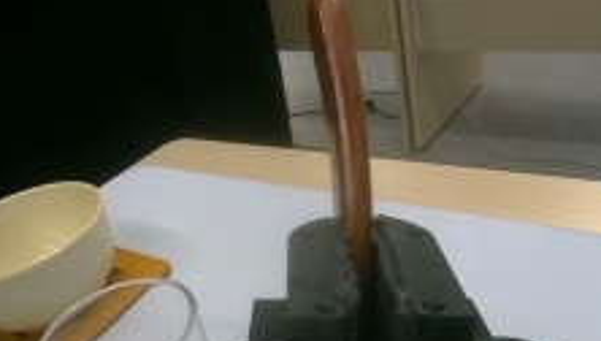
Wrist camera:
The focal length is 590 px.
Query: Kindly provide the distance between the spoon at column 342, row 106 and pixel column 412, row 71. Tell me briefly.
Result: ~5.9 ft
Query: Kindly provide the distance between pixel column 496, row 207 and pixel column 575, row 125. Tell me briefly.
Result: ~5.3 ft
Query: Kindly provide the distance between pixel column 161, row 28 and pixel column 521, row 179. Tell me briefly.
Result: ~3.5 ft
